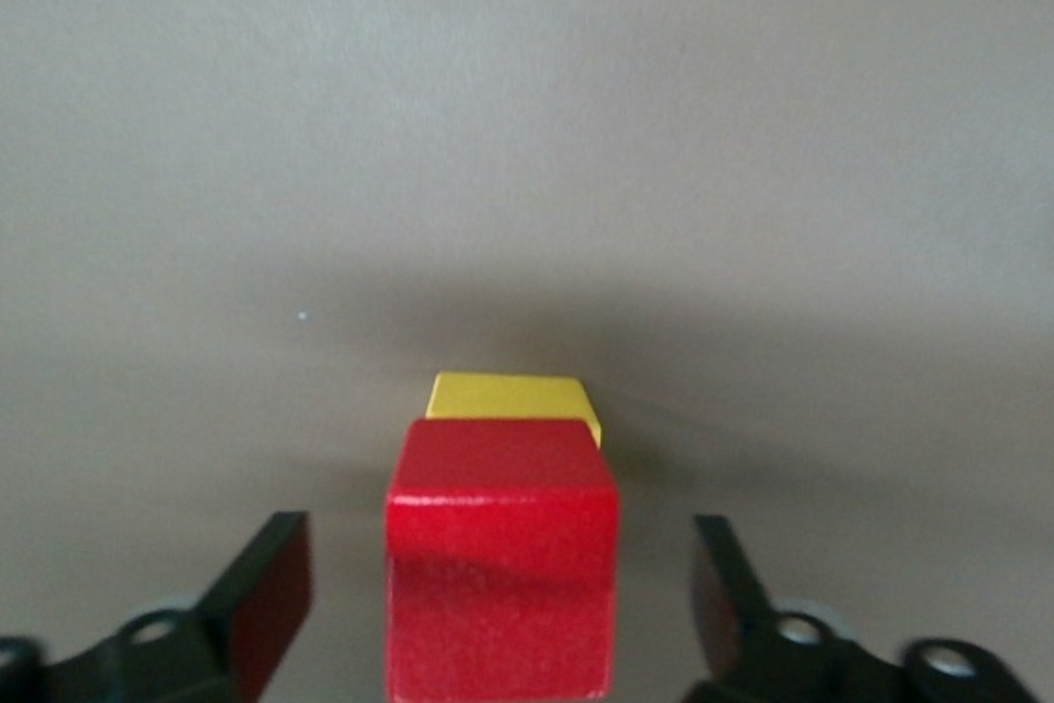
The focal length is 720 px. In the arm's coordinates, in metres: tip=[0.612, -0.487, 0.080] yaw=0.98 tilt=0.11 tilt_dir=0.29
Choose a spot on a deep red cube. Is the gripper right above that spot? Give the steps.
Deep red cube: at (499, 573)
Spot straight below the gripper: (501, 537)
Gap right in the picture ≈ 0.000 m
Gap up in the picture ≈ -0.005 m
Picture right, in the arm's axes = (cos(yaw), sin(yaw)) = (cos(0.98), sin(0.98)) = (0.557, 0.830)
Picture up, in the arm's axes = (-sin(yaw), cos(yaw)) = (-0.830, 0.557)
Move = gap right * picture right + gap up * picture up = 0.000 * (0.557, 0.830) + (-0.005) * (-0.830, 0.557) = (0.004, -0.003) m
Target = tip + move = (0.612, -0.487) + (0.004, -0.003) = (0.616, -0.490) m
Length of the move = sqrt(0.004^2 + (-0.003)^2) = 0.005 m
Lined up (within 0.02 m)? 0.005 < 0.02, so yes
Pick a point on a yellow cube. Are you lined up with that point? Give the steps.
Yellow cube: at (513, 397)
Spot straight below the gripper: (501, 537)
Gap right in the picture ≈ 0.006 m
Gap up in the picture ≈ 0.010 m
Picture right, in the arm's axes = (cos(yaw), sin(yaw)) = (cos(0.98), sin(0.98)) = (0.557, 0.830)
Picture up, in the arm's axes = (-sin(yaw), cos(yaw)) = (-0.830, 0.557)
Move = gap right * picture right + gap up * picture up = 0.006 * (0.557, 0.830) + 0.010 * (-0.830, 0.557) = (-0.005, 0.011) m
Target = tip + move = (0.612, -0.487) + (-0.005, 0.011) = (0.607, -0.476) m
Length of the move = sqrt((-0.005)^2 + 0.011^2) = 0.012 m
Lined up (within 0.02 m)? 0.012 < 0.02, so yes
